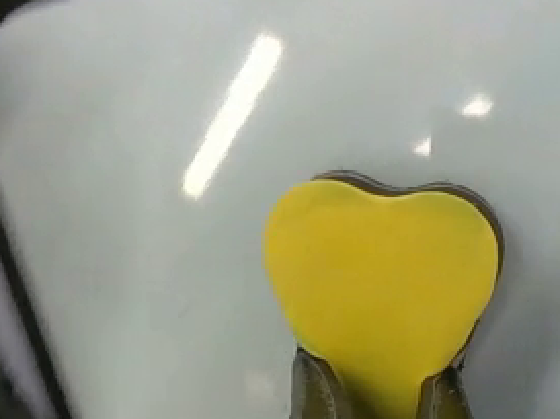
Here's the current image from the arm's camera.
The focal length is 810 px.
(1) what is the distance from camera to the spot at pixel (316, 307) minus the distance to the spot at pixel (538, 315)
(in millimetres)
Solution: Depth difference is -31 millimetres.
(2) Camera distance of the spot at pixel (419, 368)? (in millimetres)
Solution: Its depth is about 128 millimetres.
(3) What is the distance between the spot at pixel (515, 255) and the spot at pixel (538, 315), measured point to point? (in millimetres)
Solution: 14 millimetres or so.
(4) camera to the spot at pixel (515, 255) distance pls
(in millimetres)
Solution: It's about 162 millimetres away.
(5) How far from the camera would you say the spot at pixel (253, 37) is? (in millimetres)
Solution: Roughly 166 millimetres.
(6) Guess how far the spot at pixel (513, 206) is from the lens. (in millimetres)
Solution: Around 160 millimetres.
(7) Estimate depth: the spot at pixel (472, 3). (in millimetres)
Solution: Roughly 156 millimetres.
